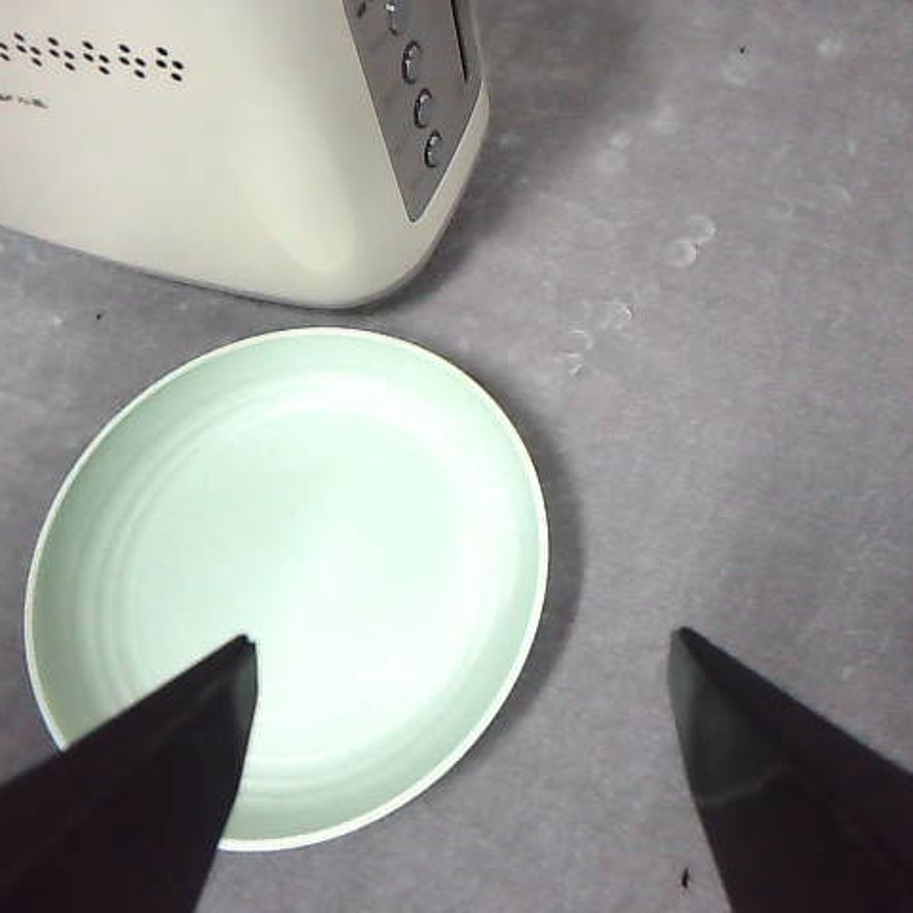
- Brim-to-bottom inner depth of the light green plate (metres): 0.024m
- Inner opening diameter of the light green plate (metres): 0.187m
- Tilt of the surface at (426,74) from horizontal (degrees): 86°
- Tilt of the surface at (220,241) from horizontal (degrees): 89°
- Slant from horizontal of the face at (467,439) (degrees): 45°
